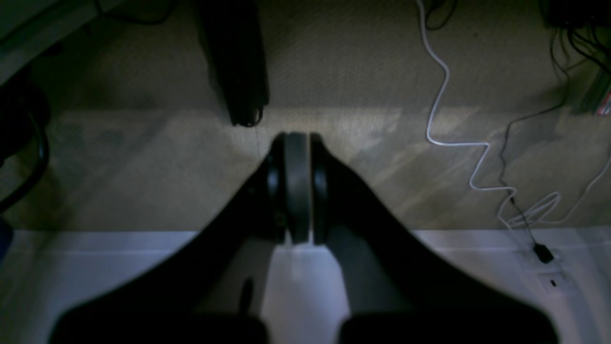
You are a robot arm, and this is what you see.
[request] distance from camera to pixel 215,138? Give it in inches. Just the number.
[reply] 23.8
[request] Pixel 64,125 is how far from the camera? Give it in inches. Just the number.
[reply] 22.3
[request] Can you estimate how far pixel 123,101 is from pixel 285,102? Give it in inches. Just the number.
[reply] 13.0
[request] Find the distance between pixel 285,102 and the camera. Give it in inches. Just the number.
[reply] 21.5
